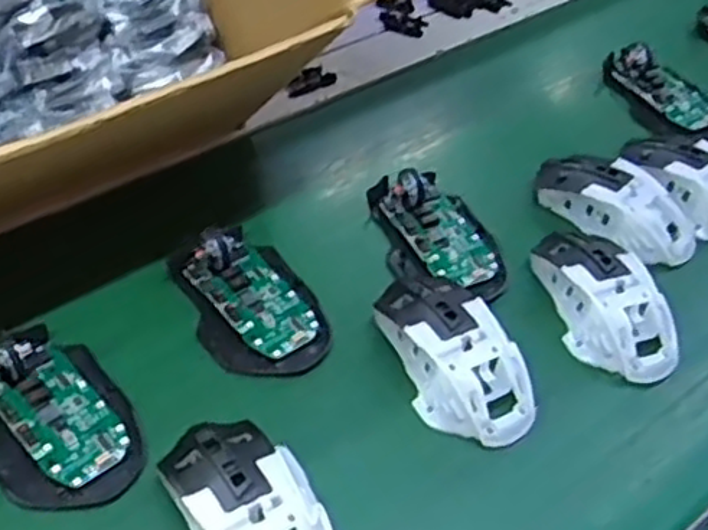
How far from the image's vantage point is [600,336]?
1.674ft

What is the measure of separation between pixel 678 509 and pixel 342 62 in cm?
42.0

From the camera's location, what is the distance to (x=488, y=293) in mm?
554

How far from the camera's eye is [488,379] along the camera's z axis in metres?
0.482

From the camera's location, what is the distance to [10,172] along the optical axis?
1.790 feet

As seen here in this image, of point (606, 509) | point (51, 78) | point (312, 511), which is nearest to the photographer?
point (312, 511)

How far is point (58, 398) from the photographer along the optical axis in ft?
1.522

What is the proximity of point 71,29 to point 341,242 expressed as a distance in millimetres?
222

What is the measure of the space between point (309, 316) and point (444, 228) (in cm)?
12.0

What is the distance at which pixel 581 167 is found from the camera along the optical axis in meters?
0.597

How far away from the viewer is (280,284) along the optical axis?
53.4cm

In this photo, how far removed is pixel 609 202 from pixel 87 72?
1.154 ft

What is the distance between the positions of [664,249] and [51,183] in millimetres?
400

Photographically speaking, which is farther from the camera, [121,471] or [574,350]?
[574,350]

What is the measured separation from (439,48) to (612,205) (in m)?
0.245

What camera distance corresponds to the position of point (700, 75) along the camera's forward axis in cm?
77.1

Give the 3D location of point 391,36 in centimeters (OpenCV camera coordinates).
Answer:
(3.2, -19.7, 74.7)

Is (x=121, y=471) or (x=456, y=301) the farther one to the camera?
(x=456, y=301)

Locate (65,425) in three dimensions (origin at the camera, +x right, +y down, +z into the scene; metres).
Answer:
(-0.151, 0.084, 0.454)

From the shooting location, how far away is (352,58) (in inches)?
28.08

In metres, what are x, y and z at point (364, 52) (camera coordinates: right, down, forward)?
(0.008, -0.178, 0.725)

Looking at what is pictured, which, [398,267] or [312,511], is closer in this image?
[312,511]

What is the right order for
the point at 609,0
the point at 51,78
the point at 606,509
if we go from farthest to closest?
the point at 609,0 → the point at 51,78 → the point at 606,509
